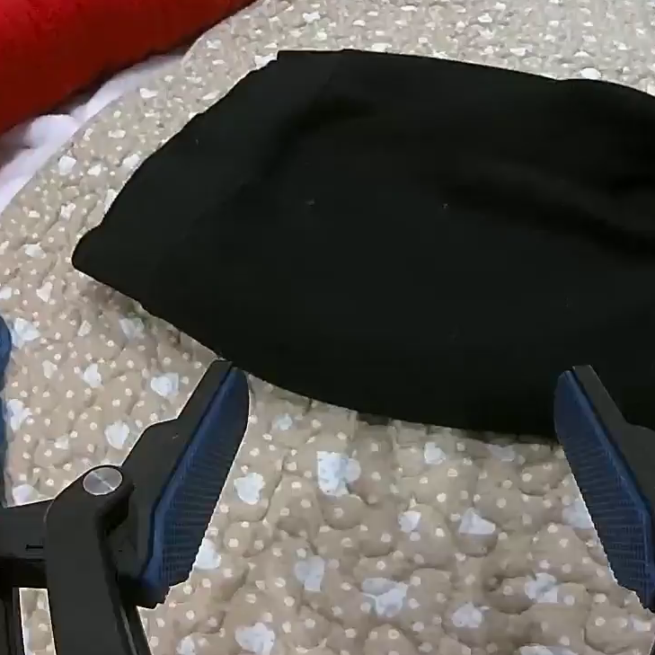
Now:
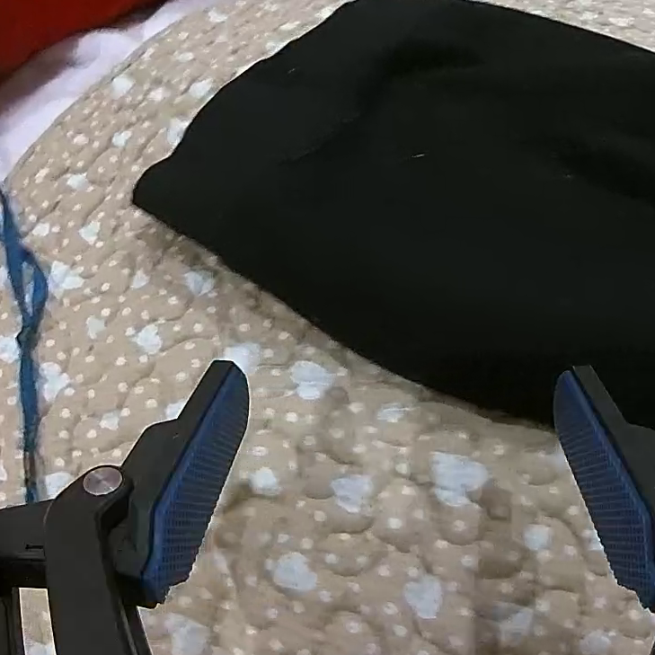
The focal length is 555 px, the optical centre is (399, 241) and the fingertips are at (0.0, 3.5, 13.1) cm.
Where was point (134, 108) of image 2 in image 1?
[77, 183]
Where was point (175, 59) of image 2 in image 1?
[110, 137]
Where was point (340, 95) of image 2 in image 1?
[244, 158]
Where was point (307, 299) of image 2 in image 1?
[217, 337]
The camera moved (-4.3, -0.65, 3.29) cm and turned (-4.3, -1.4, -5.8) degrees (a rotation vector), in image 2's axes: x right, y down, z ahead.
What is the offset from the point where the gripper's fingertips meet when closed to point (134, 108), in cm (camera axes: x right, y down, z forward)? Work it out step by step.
In image 1: (77, 183)
Lens distortion: too large to triangulate
Depth ≈ 26.3 cm
Right of the camera ≈ -14.0 cm
Down from the camera ≈ -7.0 cm
From the fingertips = (right, down, depth) - fingertips = (-14.0, -7.0, 26.3) - (0.0, 3.5, 13.1) = (-14.0, -10.5, 13.2) cm
Would closing now pinch that exact spot? no
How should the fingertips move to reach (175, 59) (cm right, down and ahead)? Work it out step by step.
In image 1: (110, 137)
Lens distortion: too large to triangulate
Depth ≈ 28.4 cm
Right of the camera ≈ -12.6 cm
Down from the camera ≈ -10.3 cm
From the fingertips = (right, down, depth) - fingertips = (-12.6, -10.3, 28.4) - (0.0, 3.5, 13.1) = (-12.6, -13.8, 15.3) cm
Would closing now pinch that exact spot? no
